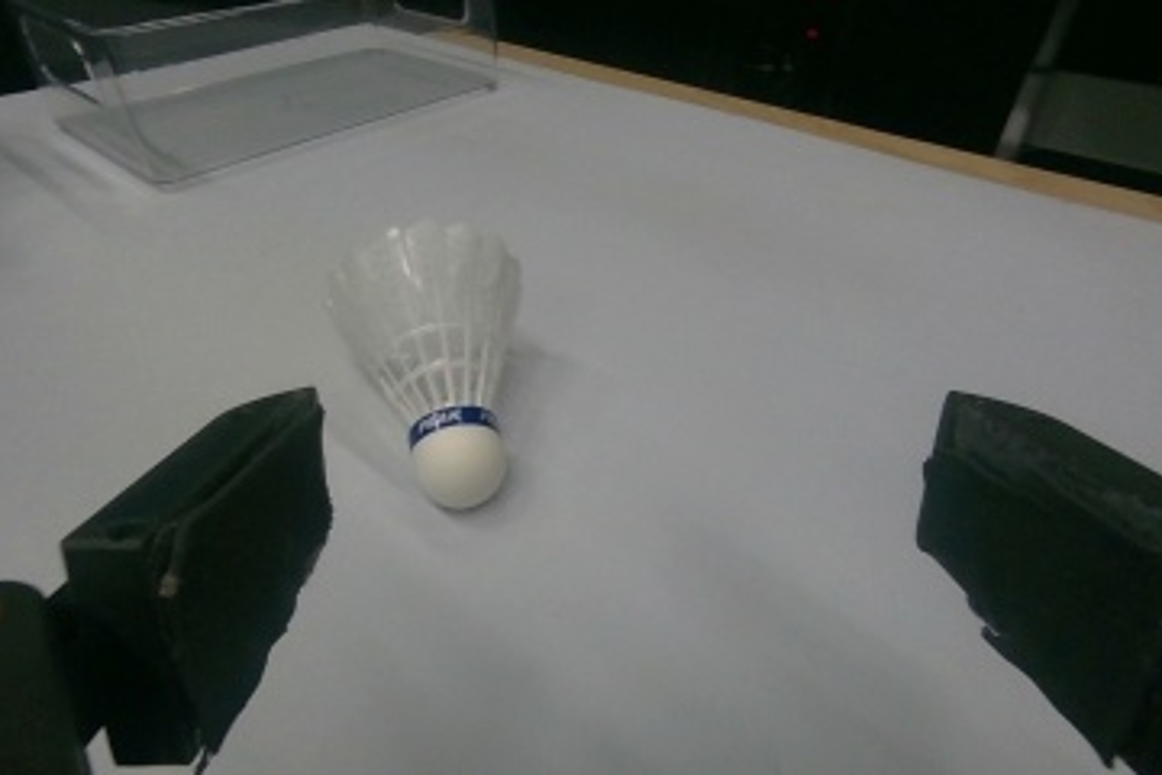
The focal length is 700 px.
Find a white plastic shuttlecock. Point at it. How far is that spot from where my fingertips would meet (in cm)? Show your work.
Where the fingertips would meet: pixel (606, 428), depth ~ 11.2 cm
White plastic shuttlecock: pixel (424, 285), depth ~ 20.7 cm
Ahead = object depth - fingertip depth = 20.7 - 11.2 = 9.5 cm
Right of the fingertips ~ -4.6 cm
Down from the fingertips ~ -3.6 cm
Straight-line distance = sqrt(ahead**2 + right**2 + down**2) = sqrt(9.5**2 + (-4.6)**2 + (-3.6)**2) = 11.2 cm
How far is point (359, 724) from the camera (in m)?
0.15
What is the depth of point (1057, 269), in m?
0.30
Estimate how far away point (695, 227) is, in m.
0.34
